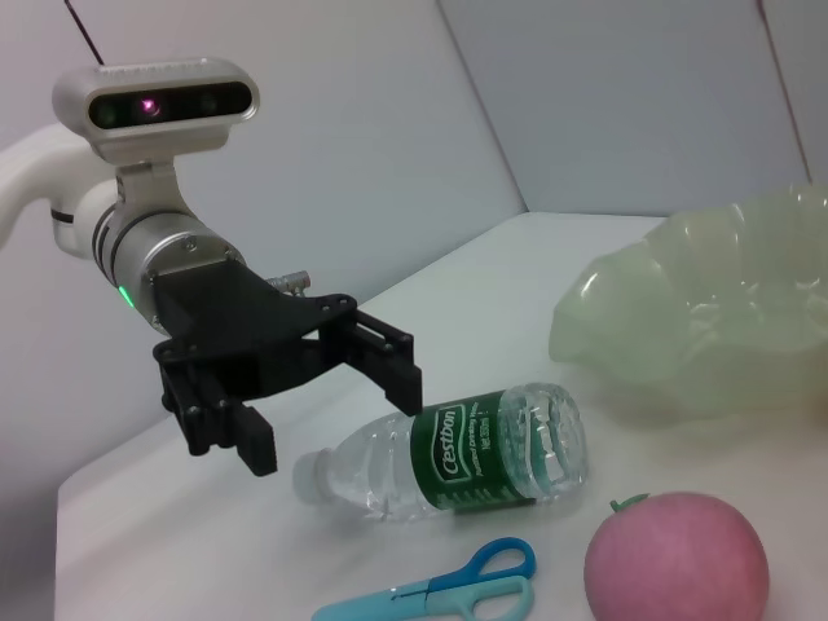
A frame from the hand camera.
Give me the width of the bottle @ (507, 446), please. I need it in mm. The bottle @ (507, 446): about 56 millimetres.
